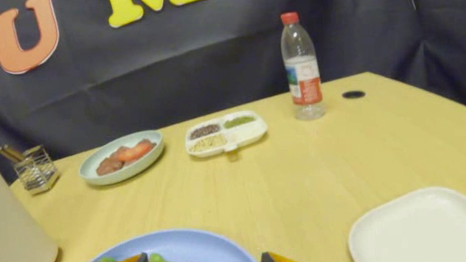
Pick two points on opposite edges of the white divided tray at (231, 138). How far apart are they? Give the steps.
True size ≈ 17.4 cm
Edge pixels: (185, 145), (264, 122)
Size in pixels = sqrt((264 - 185)^2 + (145 - 122)^2) = 82 px
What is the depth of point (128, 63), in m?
0.773
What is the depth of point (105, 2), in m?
0.691
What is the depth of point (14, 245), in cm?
22.1
